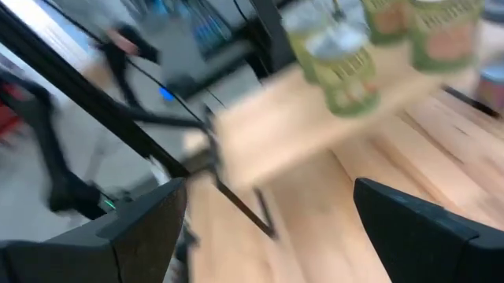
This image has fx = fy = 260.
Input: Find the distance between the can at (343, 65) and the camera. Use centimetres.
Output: 27.8cm
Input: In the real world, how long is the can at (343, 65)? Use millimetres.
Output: 112mm
